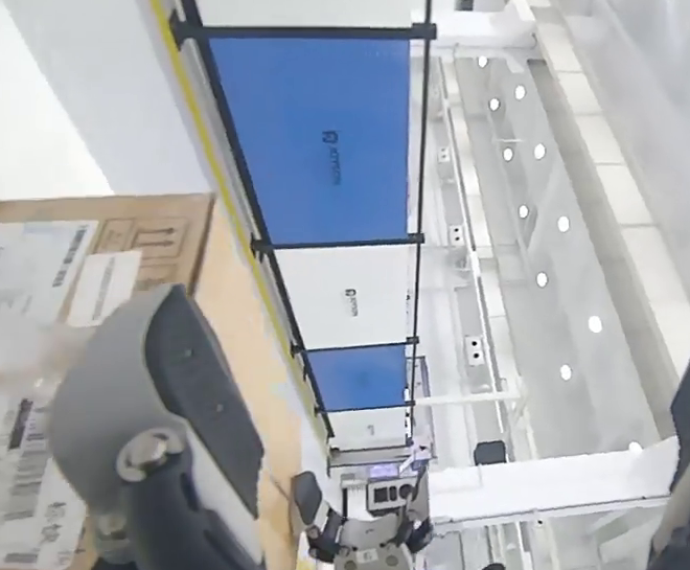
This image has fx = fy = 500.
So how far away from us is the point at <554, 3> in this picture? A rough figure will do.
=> Looks like 6.97m.
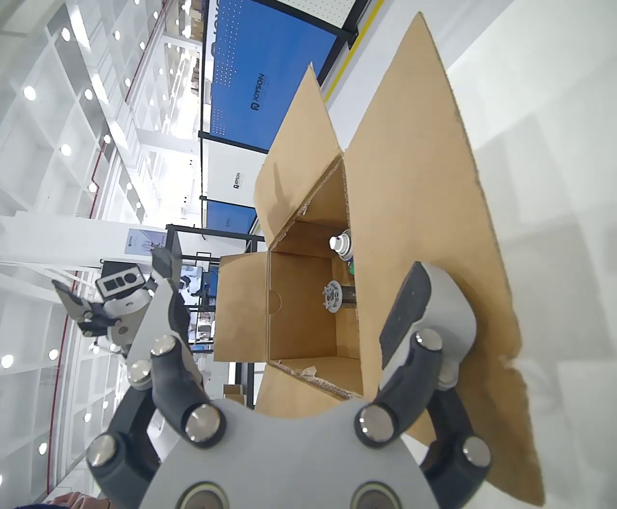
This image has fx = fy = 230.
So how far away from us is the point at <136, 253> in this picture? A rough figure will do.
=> Looks like 3.47m.
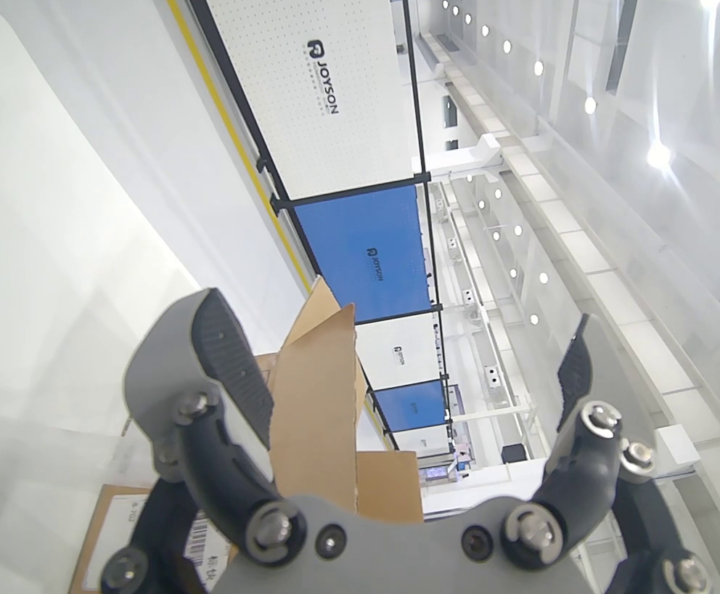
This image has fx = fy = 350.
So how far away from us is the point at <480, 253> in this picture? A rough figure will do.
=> Looks like 7.65m.
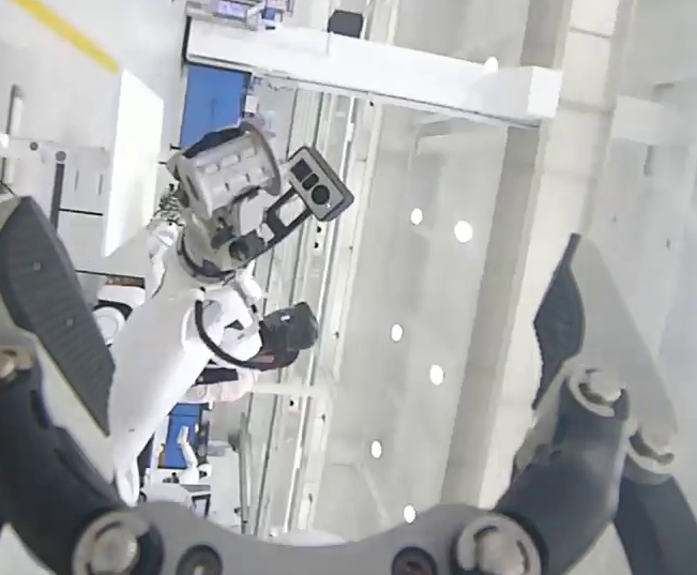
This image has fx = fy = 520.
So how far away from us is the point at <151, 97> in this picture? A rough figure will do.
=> Looks like 1.93m.
